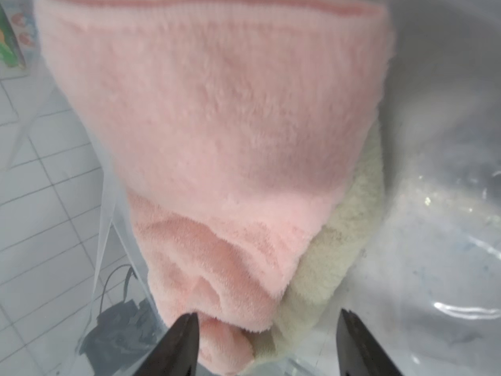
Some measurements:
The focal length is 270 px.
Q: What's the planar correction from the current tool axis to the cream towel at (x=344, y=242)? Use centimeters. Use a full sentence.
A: In the wrist camera view, aligning the jaws with the cream towel at (x=344, y=242) takes a move of 3.5 cm right and 0.5 cm up.
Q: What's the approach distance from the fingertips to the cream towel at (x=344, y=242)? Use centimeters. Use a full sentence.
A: Depth-wise, along the approach, the cream towel at (x=344, y=242) lies in front of the fingers by 3.8 cm.
